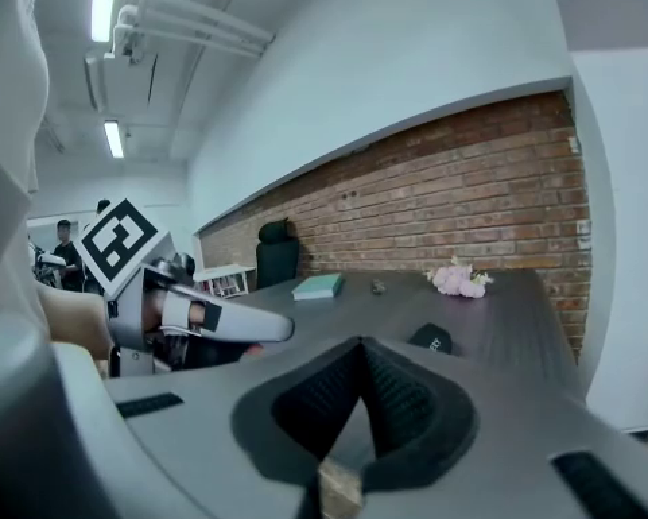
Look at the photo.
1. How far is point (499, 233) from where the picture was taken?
0.59 meters.
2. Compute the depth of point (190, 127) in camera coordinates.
2.92 meters.
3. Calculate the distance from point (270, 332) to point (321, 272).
1.25 meters.
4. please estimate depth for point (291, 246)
1.43 meters.
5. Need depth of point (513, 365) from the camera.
0.22 meters.
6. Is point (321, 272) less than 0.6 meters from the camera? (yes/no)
No.
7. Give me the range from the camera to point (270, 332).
0.15 meters.
